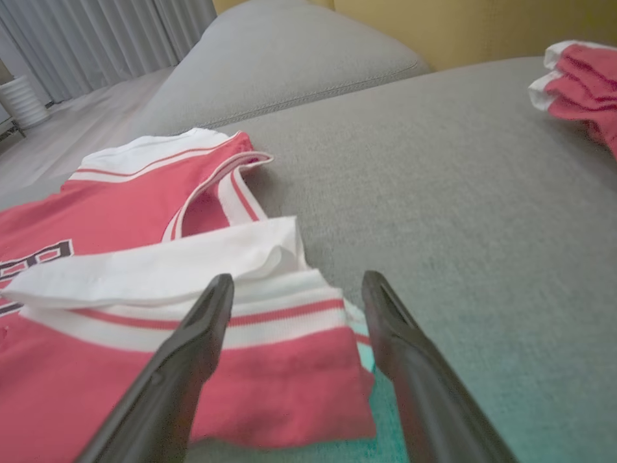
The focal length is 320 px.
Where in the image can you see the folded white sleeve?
(241, 284)

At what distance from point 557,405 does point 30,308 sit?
230 mm

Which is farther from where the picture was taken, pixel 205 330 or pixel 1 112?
pixel 1 112

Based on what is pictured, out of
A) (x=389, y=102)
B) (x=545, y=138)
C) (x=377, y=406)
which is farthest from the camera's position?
(x=389, y=102)

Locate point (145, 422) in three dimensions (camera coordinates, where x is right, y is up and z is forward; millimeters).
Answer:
(-31, -36, 56)

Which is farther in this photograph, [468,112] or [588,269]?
[468,112]

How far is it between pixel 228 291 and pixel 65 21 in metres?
4.032

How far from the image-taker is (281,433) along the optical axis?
101 mm

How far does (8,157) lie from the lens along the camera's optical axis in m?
2.030

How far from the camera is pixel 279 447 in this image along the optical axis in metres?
0.100

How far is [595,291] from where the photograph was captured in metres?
0.125

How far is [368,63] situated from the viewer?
1.761 feet

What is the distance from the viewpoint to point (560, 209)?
0.523 ft

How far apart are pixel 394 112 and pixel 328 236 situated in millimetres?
167

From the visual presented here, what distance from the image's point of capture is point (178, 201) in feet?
0.706

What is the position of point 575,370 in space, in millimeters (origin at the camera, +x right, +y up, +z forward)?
(91, -47, 106)

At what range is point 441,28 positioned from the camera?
0.529 meters

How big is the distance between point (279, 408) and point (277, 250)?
2.50 inches
